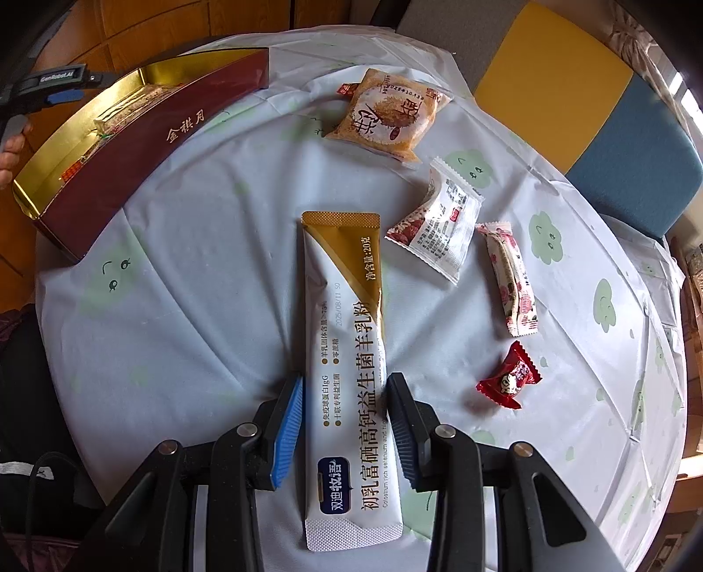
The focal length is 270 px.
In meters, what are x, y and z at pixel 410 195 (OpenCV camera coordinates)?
(0.044, -0.077, 0.170)

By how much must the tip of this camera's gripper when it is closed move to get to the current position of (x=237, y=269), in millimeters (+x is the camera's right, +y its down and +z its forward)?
(-58, -57, 4)

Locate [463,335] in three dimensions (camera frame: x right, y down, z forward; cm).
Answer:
(6.6, 1.6, 13.9)

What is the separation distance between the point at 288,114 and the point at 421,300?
0.20m

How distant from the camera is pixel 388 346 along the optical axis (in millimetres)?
131

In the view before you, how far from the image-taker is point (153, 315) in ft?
0.38

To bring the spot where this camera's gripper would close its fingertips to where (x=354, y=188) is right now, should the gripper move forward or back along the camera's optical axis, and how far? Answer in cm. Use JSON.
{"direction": "forward", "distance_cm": 3.6}

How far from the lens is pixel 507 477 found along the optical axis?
2.37 inches

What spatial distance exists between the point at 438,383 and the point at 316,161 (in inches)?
6.40

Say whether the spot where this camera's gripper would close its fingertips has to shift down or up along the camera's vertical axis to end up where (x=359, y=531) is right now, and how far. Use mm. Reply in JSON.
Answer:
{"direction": "down", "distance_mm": 64}

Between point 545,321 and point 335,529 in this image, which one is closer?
point 335,529

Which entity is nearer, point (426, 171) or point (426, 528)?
point (426, 528)

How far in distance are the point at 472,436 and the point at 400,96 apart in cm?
23.0

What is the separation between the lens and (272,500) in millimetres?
95

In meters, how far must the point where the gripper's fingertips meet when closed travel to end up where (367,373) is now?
0.02

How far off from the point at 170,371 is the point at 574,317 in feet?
0.90

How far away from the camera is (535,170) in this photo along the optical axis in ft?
0.72

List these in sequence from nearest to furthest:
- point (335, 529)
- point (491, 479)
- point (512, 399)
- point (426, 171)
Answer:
point (491, 479) → point (335, 529) → point (512, 399) → point (426, 171)

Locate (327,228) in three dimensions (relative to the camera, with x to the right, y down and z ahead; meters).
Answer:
(-0.010, -0.042, 0.139)

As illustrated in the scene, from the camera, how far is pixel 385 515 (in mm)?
93

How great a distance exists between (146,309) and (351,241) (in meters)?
0.12

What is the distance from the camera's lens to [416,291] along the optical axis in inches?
5.69

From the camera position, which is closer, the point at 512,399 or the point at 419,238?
the point at 512,399

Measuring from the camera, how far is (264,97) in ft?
0.67

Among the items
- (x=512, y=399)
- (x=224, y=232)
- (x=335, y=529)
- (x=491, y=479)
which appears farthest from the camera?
(x=224, y=232)

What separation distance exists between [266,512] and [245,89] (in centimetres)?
32.5

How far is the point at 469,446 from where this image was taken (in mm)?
69
